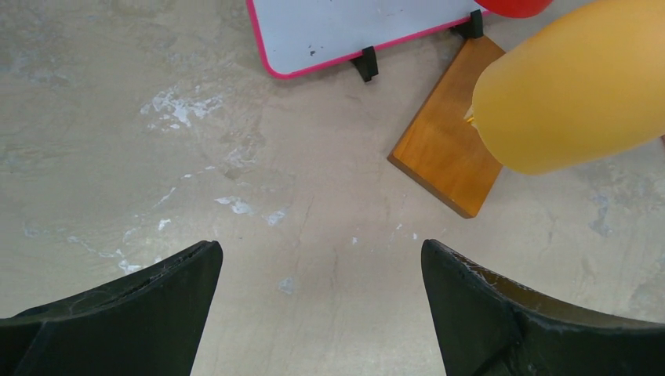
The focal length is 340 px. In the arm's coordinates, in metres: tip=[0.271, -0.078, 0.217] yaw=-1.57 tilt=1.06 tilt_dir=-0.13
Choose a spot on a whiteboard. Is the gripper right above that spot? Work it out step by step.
Whiteboard: at (312, 33)
Going straight down, the gripper lands at: (283, 256)
Offset right in the image ~ 0.016 m
Offset up in the image ~ 0.217 m
Image right, in the arm's axes = (cos(yaw), sin(yaw)) = (cos(-1.57), sin(-1.57)) = (0.001, -1.000)
Image up, in the arm's axes = (-sin(yaw), cos(yaw)) = (1.000, 0.001)
Move = offset right * image right + offset up * image up = 0.016 * (0.001, -1.000) + 0.217 * (1.000, 0.001) = (0.217, -0.016) m
Target = tip + move = (0.271, -0.078) + (0.217, -0.016) = (0.488, -0.094) m
Distance to move = sqrt(0.217**2 + (-0.016)**2) = 0.218 m
Lined up (within 0.02 m)? 0.218 >= 0.02, so no
